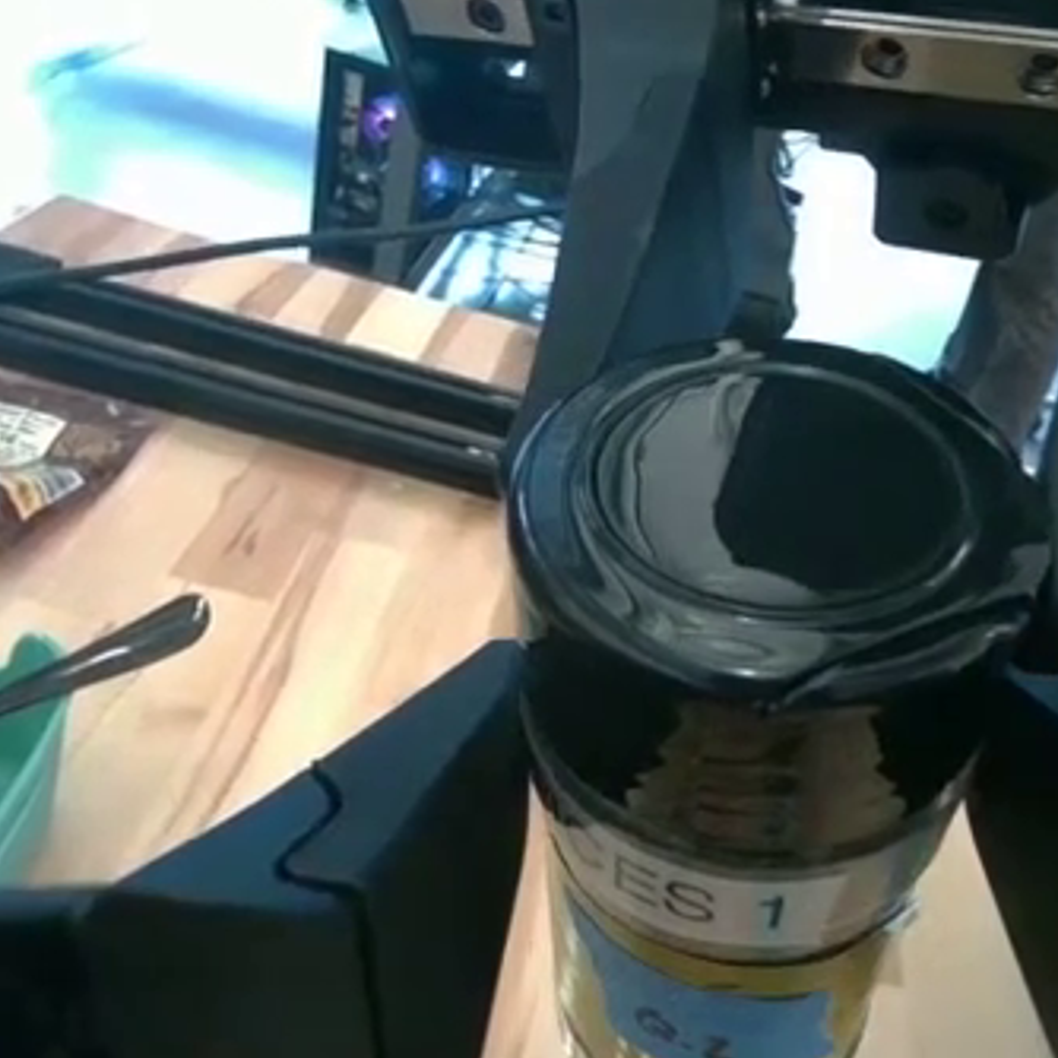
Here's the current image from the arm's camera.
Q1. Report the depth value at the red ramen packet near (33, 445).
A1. 45.5 cm

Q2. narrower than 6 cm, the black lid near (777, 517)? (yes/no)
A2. yes

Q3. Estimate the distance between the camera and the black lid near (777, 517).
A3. 8.2 cm

